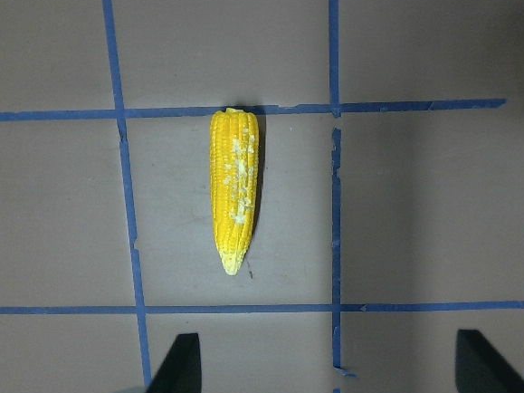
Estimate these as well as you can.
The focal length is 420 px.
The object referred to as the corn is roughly 0.183 metres long.
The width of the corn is 0.046 metres.
